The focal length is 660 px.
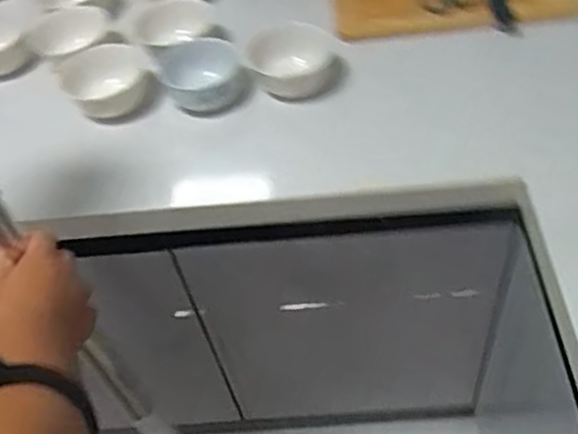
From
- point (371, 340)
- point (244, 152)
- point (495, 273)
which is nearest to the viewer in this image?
point (244, 152)

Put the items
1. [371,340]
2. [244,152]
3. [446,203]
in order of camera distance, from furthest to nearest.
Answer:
1. [371,340]
2. [244,152]
3. [446,203]

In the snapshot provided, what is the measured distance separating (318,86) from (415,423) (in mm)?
780

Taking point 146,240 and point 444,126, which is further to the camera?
point 444,126

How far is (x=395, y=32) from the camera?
922 mm

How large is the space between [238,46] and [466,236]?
472mm

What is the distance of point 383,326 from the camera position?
119.2 cm

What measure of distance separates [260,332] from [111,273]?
0.980 ft

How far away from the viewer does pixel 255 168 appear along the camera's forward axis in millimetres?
875

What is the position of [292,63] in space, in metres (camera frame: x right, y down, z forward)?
(0.006, -0.207, 0.874)

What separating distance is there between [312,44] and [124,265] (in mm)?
502

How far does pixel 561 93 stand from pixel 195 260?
2.157ft

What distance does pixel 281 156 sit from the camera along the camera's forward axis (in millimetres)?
877

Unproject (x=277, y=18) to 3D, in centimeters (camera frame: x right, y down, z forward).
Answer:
(-1.6, -30.1, 98.1)

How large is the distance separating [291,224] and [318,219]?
3.5cm

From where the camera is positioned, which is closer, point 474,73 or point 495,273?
point 474,73

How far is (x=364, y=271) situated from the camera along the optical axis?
1152 millimetres

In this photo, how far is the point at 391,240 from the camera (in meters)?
1.099

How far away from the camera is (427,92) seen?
2.965 feet

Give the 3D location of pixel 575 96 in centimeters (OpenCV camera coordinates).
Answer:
(37.2, -15.7, 83.6)

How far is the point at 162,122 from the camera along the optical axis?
2.870 ft

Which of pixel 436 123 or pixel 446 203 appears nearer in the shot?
pixel 446 203

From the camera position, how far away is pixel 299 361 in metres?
1.246
